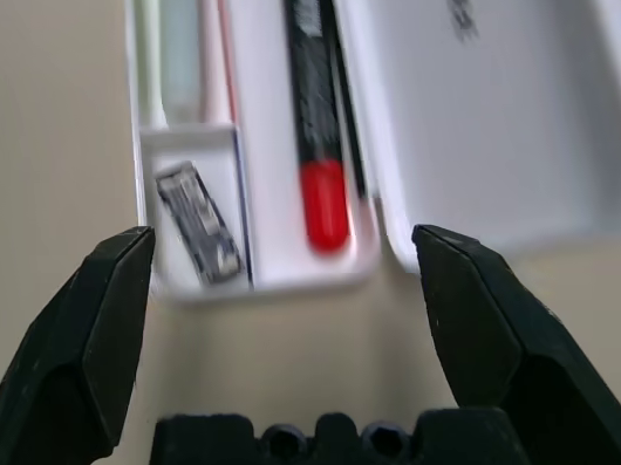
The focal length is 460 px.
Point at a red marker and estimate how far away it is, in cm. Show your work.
Location: (316, 123)
Endpoints: (294, 107), (335, 103)
Apparent span = sqrt((335 - 294)^2 + (107 - 103)^2) = 41 px
Real span ≈ 1.5 cm
Distance = focal length * real span / apparent span = 460 * 1.5 / 41 = 16.8 cm
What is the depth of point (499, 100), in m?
0.19
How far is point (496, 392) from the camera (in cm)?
8.2
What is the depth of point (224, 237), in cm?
16.2
